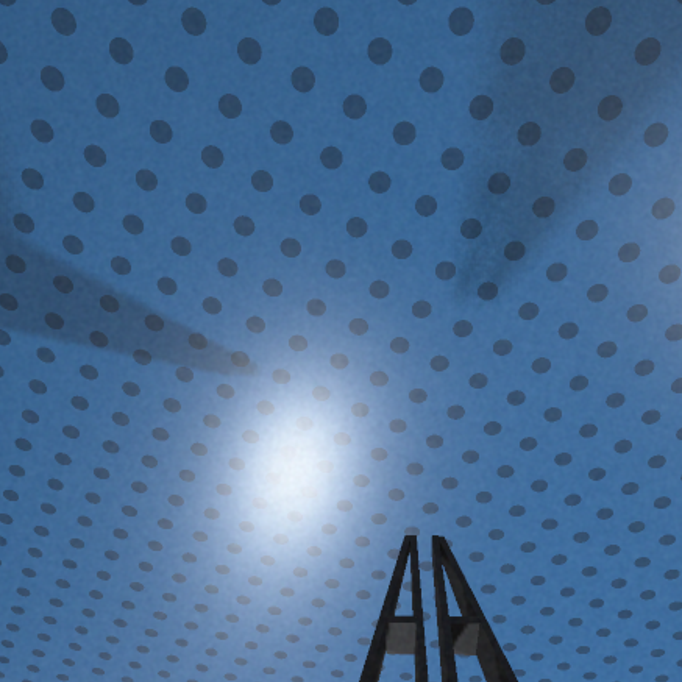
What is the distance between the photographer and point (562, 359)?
0.495 feet

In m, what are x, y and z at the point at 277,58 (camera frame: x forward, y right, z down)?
(0.119, -0.014, -0.062)

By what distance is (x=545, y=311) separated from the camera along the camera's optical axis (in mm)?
144

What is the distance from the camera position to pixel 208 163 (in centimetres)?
13.3

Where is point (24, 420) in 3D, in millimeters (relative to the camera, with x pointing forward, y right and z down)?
(181, -99, 25)

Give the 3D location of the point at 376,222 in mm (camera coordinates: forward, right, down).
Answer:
(136, 9, -30)

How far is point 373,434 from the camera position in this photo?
0.17m

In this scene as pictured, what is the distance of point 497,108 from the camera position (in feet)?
0.39

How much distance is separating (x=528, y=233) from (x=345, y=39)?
6.2cm

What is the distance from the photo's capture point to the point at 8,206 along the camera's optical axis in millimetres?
144

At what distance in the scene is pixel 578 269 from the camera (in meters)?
0.14

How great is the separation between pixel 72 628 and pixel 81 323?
147 mm

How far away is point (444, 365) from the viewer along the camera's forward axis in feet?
0.51

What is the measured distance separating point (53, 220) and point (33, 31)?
0.04 m

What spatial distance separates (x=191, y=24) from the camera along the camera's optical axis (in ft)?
0.39

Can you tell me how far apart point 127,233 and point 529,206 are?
10.2cm
